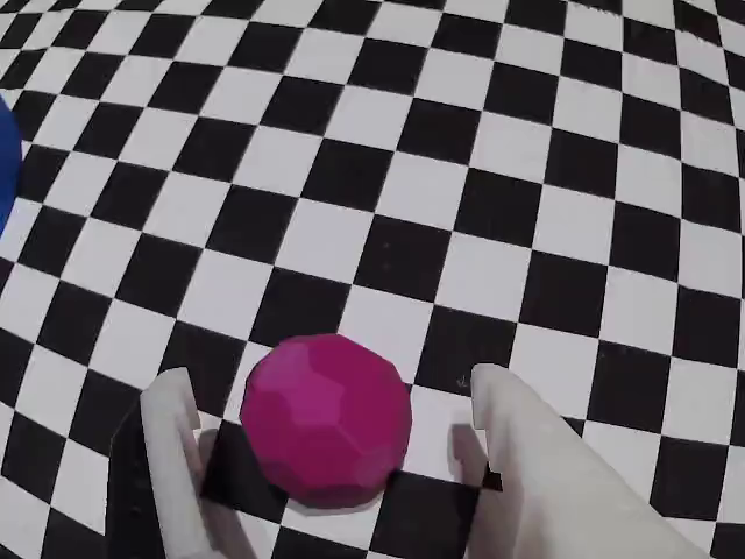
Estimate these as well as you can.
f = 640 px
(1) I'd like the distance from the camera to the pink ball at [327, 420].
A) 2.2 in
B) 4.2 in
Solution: B
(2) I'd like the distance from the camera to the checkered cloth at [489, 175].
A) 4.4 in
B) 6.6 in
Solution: B
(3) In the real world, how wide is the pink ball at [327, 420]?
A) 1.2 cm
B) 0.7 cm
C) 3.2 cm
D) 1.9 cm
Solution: C
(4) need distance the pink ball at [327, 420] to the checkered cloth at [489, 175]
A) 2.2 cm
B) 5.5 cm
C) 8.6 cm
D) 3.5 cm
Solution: C
